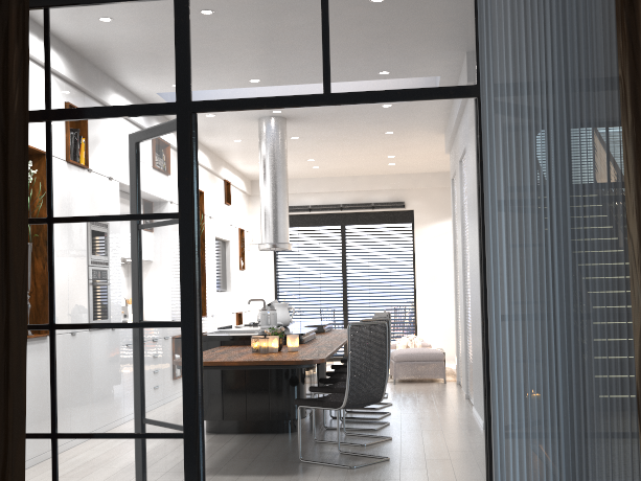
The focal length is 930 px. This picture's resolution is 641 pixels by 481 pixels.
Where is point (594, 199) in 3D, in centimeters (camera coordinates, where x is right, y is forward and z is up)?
(113, 392, 17)

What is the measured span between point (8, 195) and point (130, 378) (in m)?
1.02

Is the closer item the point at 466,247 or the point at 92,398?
the point at 92,398

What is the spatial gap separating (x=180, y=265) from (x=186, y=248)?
84 mm

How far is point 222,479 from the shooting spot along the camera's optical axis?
613cm

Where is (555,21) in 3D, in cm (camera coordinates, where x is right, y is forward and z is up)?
(98, 399, 92)

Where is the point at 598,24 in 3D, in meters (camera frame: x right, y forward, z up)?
(1.16, 3.99, 0.90)

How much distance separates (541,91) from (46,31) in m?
2.33

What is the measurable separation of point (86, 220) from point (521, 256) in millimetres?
2017

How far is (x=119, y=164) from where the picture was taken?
4394 millimetres

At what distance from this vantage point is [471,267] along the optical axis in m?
9.31

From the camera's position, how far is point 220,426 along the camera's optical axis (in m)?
8.20

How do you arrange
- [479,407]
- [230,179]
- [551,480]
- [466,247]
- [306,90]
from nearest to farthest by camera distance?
[551,480] → [306,90] → [479,407] → [466,247] → [230,179]

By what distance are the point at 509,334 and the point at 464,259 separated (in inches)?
263

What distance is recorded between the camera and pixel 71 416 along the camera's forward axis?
4.35 meters

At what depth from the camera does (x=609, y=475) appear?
3.86m

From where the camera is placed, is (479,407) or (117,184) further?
(479,407)

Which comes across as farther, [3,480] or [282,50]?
[282,50]

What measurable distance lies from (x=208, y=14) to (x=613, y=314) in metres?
2.27

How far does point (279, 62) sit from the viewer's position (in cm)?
435

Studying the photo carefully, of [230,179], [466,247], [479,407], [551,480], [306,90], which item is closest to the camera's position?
[551,480]

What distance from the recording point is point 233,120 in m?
11.2

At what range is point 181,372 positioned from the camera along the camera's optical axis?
431cm
